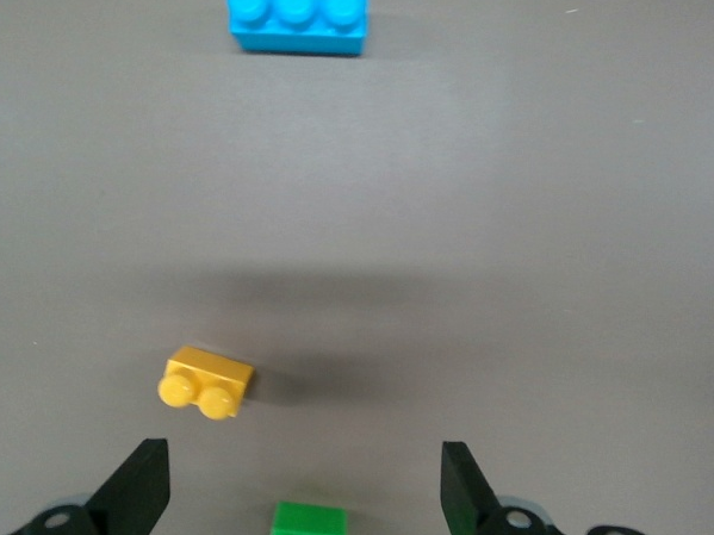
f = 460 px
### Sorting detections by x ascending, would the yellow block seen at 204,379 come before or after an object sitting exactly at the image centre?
before

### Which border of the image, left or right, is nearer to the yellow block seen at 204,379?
left

